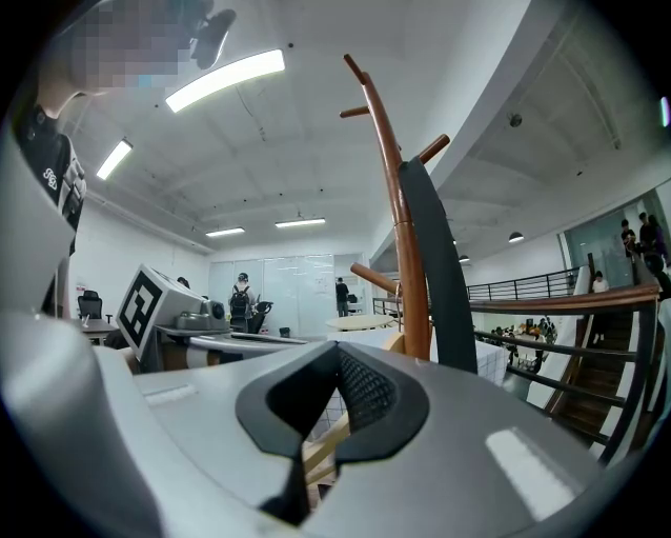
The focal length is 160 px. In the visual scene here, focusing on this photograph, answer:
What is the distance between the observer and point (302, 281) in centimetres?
434.7

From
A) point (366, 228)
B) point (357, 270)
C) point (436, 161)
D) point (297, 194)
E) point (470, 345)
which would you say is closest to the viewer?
point (470, 345)

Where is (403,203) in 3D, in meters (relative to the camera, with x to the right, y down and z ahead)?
(0.088, -0.085, 0.188)

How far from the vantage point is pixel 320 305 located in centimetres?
421.9

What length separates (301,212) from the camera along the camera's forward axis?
4.472 meters

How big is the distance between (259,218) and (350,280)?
3443 millimetres

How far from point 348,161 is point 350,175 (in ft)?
1.271

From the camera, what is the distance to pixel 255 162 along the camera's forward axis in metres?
2.621

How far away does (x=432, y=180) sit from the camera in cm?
127.8

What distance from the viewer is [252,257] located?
460.5 centimetres

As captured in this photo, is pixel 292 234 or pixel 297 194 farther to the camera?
pixel 292 234

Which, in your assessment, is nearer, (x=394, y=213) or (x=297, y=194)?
(x=394, y=213)

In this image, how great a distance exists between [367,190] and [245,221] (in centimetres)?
392.3

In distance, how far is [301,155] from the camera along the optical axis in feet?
8.439

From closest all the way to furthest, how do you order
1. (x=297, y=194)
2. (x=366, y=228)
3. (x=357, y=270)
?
(x=357, y=270) → (x=297, y=194) → (x=366, y=228)

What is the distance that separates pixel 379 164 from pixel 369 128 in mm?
848

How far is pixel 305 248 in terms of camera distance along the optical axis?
4515 millimetres

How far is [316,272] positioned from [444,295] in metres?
4.278

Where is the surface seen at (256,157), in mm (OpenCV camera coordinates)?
(-1542, -2143, 2495)

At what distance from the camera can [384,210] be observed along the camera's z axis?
2846 millimetres

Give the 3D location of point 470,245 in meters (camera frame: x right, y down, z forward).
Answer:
(5.028, -0.837, 4.803)

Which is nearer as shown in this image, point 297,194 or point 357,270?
point 357,270

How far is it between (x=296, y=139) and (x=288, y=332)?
14.615 ft
